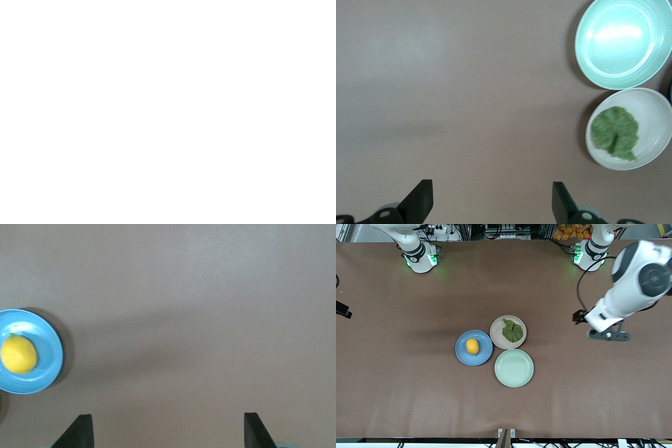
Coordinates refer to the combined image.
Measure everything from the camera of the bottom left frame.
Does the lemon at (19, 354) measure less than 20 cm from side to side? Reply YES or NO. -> YES
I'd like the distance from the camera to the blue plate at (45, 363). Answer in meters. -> The camera is 0.588 m from the blue plate at (45, 363).
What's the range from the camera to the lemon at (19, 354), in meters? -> Looks like 0.535 m.
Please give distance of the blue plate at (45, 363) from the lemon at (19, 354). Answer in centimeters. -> 6.4 cm or so.
